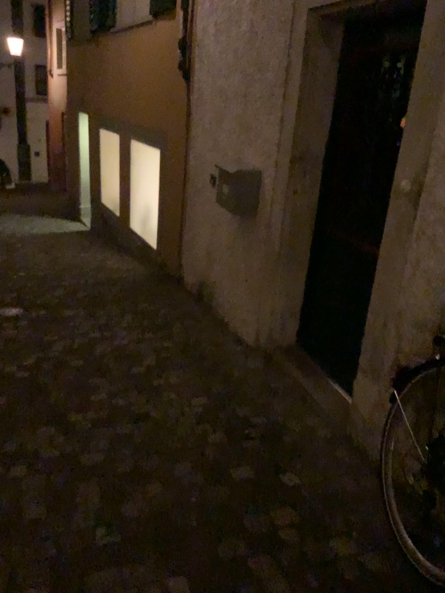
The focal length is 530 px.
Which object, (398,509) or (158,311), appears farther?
(158,311)

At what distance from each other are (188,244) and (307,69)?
2.41 metres

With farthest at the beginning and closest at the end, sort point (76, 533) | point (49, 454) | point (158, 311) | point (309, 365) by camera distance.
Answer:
1. point (158, 311)
2. point (309, 365)
3. point (49, 454)
4. point (76, 533)

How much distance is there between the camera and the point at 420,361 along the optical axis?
73.9 inches

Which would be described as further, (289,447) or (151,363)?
(151,363)

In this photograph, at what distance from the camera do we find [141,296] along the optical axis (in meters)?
4.74

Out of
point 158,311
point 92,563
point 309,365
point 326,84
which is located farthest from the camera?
point 158,311

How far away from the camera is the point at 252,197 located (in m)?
3.22

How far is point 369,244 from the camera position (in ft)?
8.36

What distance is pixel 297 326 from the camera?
11.1 feet

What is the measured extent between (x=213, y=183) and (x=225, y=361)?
1.17 m

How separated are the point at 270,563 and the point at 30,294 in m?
3.60

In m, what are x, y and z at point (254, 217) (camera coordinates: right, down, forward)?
(0.21, -0.50, 3.35)

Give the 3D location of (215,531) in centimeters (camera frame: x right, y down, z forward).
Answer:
(-2, 80, 181)

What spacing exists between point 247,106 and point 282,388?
1.82 m

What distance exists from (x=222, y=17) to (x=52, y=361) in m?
2.82

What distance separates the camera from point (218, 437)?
95.6 inches

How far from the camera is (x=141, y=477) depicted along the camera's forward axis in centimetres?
212

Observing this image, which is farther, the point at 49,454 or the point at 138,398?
the point at 138,398

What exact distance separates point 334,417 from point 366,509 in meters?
0.68

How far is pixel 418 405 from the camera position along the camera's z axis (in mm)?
1938

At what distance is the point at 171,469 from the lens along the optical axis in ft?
7.11

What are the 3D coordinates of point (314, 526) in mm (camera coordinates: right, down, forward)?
(324, 810, 1860)
